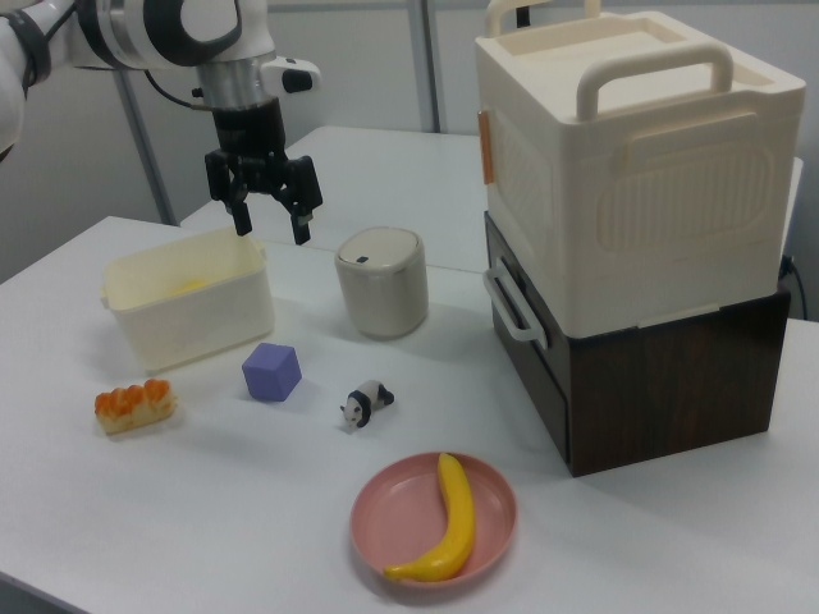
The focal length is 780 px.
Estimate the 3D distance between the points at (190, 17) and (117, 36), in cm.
7.4
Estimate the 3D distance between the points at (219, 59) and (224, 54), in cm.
1.9
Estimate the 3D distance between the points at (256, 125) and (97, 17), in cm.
18.7
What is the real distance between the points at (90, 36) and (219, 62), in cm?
12.5
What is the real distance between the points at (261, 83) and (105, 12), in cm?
16.7
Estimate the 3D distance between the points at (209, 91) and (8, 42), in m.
0.199
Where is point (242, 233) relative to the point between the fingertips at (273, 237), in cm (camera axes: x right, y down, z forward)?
-4.0, -0.6, 1.4
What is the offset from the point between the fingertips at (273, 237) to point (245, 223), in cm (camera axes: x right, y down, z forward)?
-3.7, -1.9, 1.5
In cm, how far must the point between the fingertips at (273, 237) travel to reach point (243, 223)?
4.5
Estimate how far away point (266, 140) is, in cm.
85.7
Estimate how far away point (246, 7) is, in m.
0.789
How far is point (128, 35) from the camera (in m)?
0.720
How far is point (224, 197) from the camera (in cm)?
94.5
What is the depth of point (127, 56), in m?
0.747
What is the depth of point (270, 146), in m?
0.862
